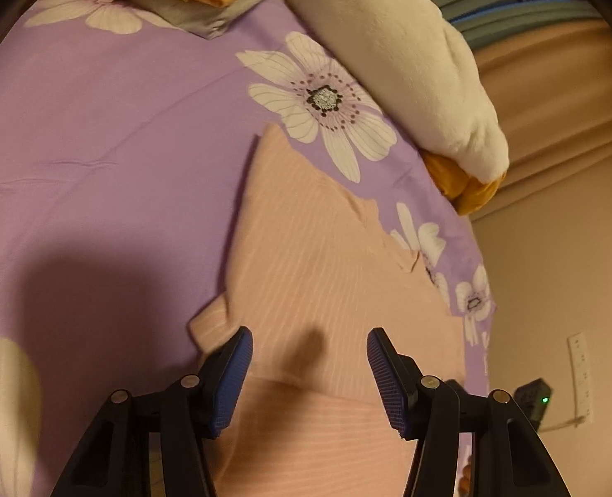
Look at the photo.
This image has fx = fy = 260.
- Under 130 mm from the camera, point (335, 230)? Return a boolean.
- false
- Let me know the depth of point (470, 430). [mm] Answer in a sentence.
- Point (470, 430) has a depth from the camera of 57 mm.
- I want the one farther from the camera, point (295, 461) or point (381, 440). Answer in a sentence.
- Checking point (295, 461) against point (381, 440), the farther from the camera turns out to be point (381, 440).
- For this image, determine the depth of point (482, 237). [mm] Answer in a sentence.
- Point (482, 237) appears at a camera distance of 1267 mm.
